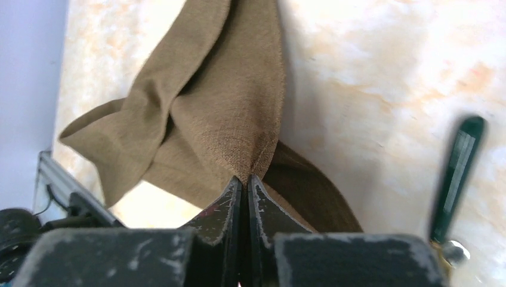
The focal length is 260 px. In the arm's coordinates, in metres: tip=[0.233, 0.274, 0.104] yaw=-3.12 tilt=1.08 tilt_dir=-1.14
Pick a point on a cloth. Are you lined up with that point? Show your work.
Cloth: pixel (185, 134)
Going straight down, the gripper lands at: (306, 176)
Error right in the picture ≈ -0.116 m
Error up in the picture ≈ 0.039 m
Picture right, in the arm's axes = (cos(yaw), sin(yaw)) = (cos(-3.12), sin(-3.12)) = (-1.000, -0.022)
Picture up, in the arm's axes = (-sin(yaw), cos(yaw)) = (0.022, -1.000)
Move = error right · picture right + error up · picture up = -0.116 · (-1.000, -0.022) + 0.039 · (0.022, -1.000) = (0.117, -0.036) m
Target = tip + move = (0.233, 0.274) + (0.117, -0.036) = (0.350, 0.238) m
Distance to move = √(0.117² + (-0.036)²) = 0.122 m
Lined up (within 0.02 m)? 0.122 ≥ 0.02, so no
